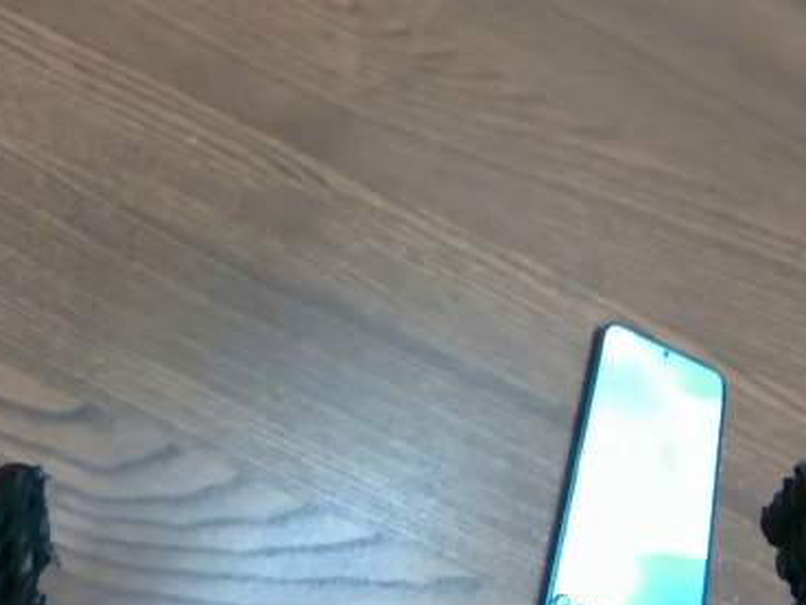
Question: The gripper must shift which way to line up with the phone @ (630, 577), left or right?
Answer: right

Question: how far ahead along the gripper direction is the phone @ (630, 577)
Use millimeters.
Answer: 149

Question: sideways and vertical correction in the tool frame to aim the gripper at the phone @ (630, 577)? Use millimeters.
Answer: 107 to the right, 196 down

